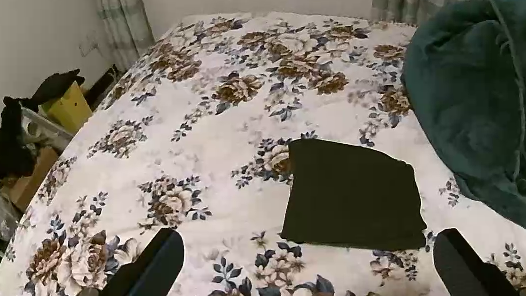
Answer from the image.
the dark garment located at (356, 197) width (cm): 31.7
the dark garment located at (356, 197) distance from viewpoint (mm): 720
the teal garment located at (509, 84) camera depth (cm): 75.7
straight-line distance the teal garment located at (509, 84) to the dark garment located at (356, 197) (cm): 57.1
